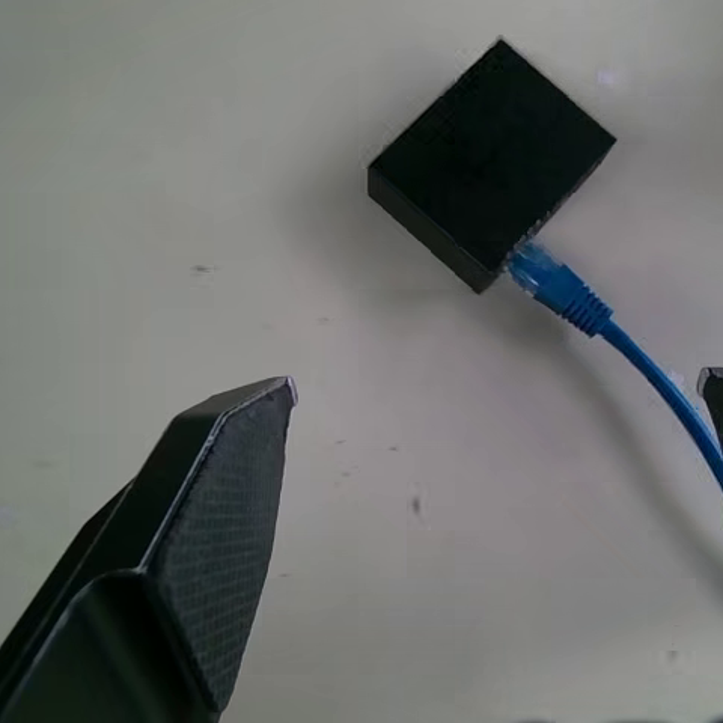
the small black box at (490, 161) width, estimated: 5.8 cm
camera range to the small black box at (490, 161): 16.2 cm
